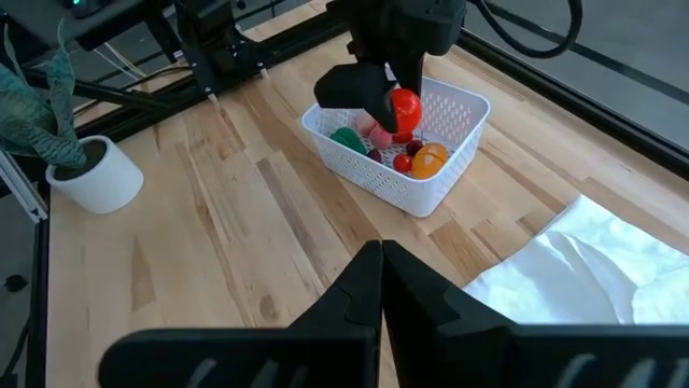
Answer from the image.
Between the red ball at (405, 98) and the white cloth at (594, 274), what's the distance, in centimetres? 25.0
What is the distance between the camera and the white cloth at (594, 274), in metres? 0.317
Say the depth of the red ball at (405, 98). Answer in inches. 15.0
